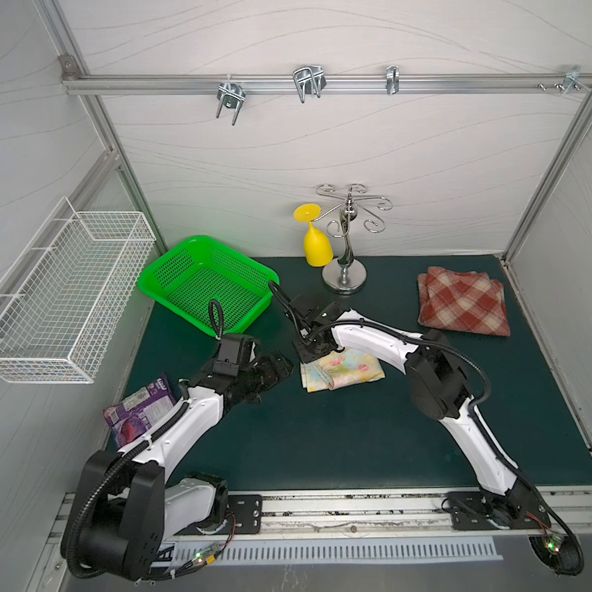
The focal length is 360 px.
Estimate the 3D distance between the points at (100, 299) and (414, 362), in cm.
54.5
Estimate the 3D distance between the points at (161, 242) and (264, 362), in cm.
65.7
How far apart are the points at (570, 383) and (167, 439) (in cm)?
102.4
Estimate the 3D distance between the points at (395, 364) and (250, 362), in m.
0.306
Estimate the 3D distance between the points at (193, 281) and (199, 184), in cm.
31.0
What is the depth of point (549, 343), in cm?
108.1
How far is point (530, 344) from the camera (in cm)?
104.6
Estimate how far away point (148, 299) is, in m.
1.021
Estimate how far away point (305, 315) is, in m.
0.788
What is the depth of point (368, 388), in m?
0.933
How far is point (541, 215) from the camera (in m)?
1.120
